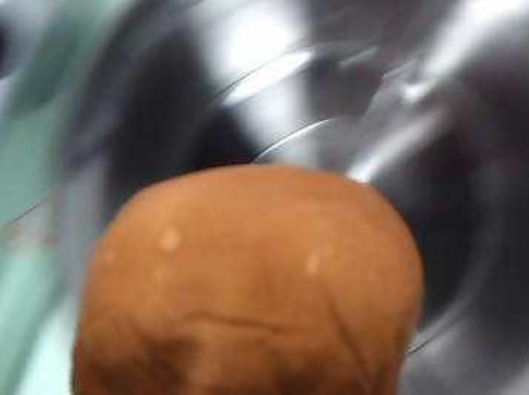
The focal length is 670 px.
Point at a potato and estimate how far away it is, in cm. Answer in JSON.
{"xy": [243, 372], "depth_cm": 7.6}
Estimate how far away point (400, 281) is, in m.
0.088
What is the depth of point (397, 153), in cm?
23.4
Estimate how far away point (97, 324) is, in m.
0.085
